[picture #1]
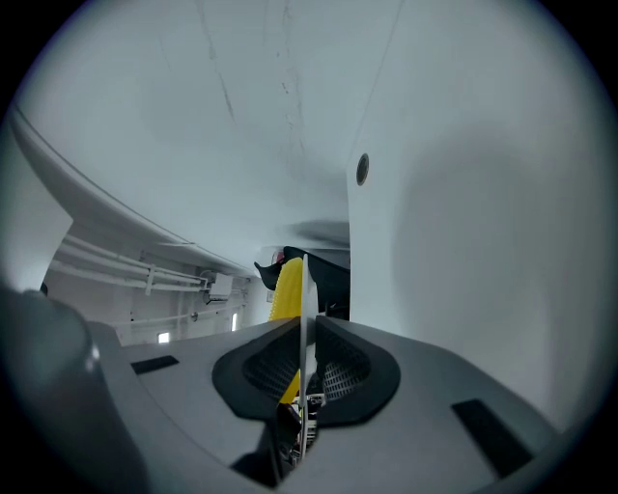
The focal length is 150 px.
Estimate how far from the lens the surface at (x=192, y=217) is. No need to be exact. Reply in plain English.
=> Maybe 82 centimeters.
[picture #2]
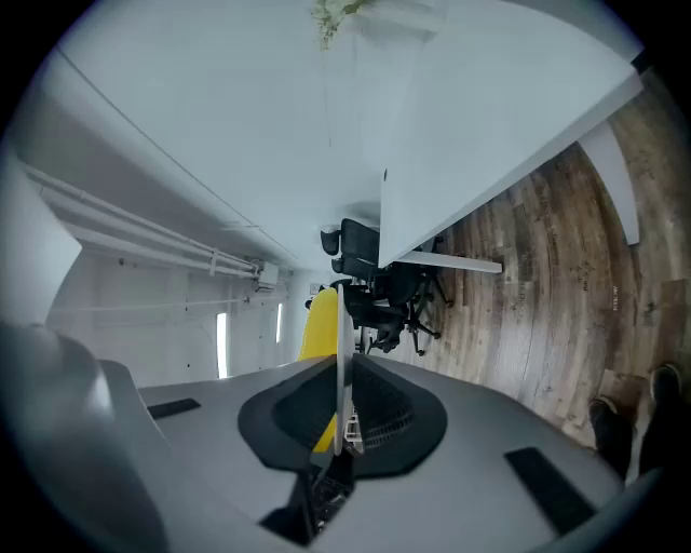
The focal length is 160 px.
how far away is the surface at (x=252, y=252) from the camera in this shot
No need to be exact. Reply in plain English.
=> Maybe 363 centimeters.
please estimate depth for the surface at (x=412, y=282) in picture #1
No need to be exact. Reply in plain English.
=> That's 14 centimeters.
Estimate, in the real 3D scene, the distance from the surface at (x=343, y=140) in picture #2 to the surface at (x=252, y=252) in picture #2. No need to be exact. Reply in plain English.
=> Around 372 centimeters.
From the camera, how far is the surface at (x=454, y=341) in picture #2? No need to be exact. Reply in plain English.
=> Looks like 126 centimeters.
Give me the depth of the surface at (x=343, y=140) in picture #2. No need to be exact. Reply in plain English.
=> Maybe 72 centimeters.
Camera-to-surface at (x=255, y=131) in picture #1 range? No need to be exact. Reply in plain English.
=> The surface at (x=255, y=131) in picture #1 sits about 32 centimeters away.
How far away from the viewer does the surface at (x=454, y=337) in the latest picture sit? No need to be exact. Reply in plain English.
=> I'd say 127 centimeters.
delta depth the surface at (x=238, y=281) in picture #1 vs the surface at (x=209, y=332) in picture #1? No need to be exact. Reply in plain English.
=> It's 120 centimeters deeper.
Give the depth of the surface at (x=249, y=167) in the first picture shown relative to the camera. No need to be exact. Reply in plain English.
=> About 44 centimeters from the camera.
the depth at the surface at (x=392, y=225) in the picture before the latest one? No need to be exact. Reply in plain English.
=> I'd estimate 18 centimeters.
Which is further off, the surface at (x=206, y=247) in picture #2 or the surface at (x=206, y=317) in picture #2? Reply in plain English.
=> The surface at (x=206, y=317) in picture #2.
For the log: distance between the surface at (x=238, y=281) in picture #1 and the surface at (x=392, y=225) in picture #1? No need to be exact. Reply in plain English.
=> That's roughly 537 centimeters.
